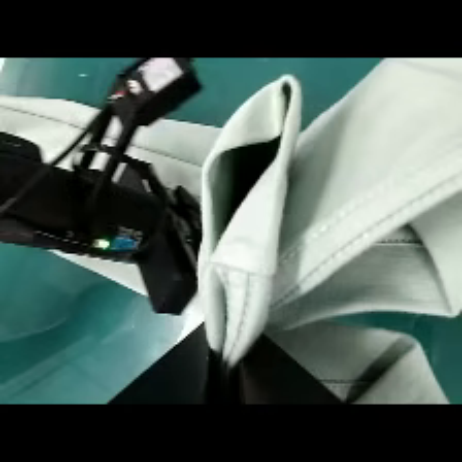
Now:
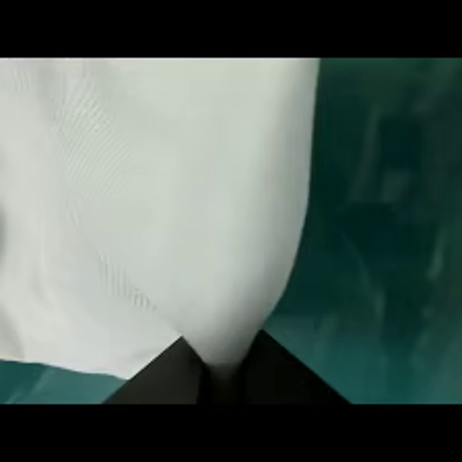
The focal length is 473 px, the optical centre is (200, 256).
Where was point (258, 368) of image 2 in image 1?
on the gripper
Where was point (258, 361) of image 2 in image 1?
on the gripper
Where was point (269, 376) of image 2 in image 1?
on the gripper
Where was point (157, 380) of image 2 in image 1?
on the gripper
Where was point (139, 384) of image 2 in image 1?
on the gripper
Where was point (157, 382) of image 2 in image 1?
on the gripper
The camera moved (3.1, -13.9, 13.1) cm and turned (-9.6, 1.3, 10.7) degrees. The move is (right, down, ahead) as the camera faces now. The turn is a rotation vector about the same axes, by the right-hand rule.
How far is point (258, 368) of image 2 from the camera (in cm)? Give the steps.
Match in image 1: it moves with the camera, so can't triangulate
Depth by eye ~ 12.4 cm
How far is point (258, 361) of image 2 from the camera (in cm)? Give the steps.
Match in image 1: it moves with the camera, so can't triangulate
Depth by eye ~ 12.8 cm
